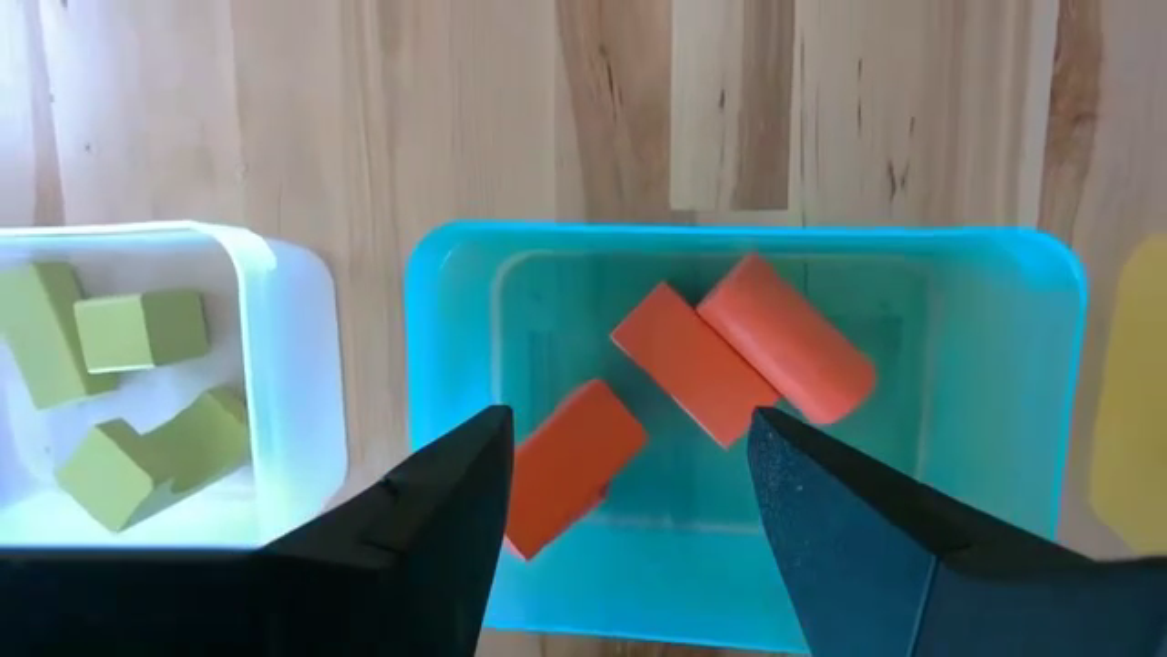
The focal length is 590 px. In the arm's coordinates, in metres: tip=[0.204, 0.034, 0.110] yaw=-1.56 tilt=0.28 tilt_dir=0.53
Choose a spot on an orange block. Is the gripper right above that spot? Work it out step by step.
Orange block: at (666, 338)
Spot straight below the gripper: (658, 357)
Gap right in the image ~ 0.003 m
Gap up in the image ~ 0.007 m
Image right, in the arm's axes = (cos(yaw), sin(yaw)) = (cos(-1.56), sin(-1.56)) = (0.011, -1.000)
Image up, in the arm's axes = (-sin(yaw), cos(yaw)) = (1.000, 0.011)
Move = gap right * image right + gap up * image up = 0.003 * (0.011, -1.000) + 0.007 * (1.000, 0.011) = (0.007, -0.003) m
Target = tip + move = (0.204, 0.034) + (0.007, -0.003) = (0.211, 0.031) m
Length of the move = sqrt(0.007**2 + (-0.003)**2) = 0.008 m
Lined up (within 0.02 m)? 0.008 < 0.02, so yes
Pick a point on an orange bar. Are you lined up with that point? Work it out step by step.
Orange bar: at (589, 438)
Spot straight below the gripper: (658, 357)
Gap right in the image ~ -0.023 m
Gap up in the image ~ -0.028 m
Image right, in the arm's axes = (cos(yaw), sin(yaw)) = (cos(-1.56), sin(-1.56)) = (0.011, -1.000)
Image up, in the arm's axes = (-sin(yaw), cos(yaw)) = (1.000, 0.011)
Move = gap right * image right + gap up * image up = -0.023 * (0.011, -1.000) + (-0.028) * (1.000, 0.011) = (-0.028, 0.023) m
Target = tip + move = (0.204, 0.034) + (-0.028, 0.023) = (0.176, 0.057) m
Length of the move = sqrt((-0.028)**2 + 0.023**2) = 0.036 m
Lined up (within 0.02 m)? 0.036 >= 0.02, so no
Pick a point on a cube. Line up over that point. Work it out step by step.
Cube: at (143, 329)
Spot straight below the gripper: (658, 357)
Gap right in the image ~ -0.199 m
Gap up in the image ~ 0.009 m
Image right, in the arm's axes = (cos(yaw), sin(yaw)) = (cos(-1.56), sin(-1.56)) = (0.011, -1.000)
Image up, in the arm's axes = (-sin(yaw), cos(yaw)) = (1.000, 0.011)
Move = gap right * image right + gap up * image up = -0.199 * (0.011, -1.000) + 0.009 * (1.000, 0.011) = (0.007, 0.199) m
Target = tip + move = (0.204, 0.034) + (0.007, 0.199) = (0.211, 0.233) m
Length of the move = sqrt(0.007**2 + 0.199**2) = 0.199 m
Already lined up (within 0.02 m)? 0.199 >= 0.02, so no
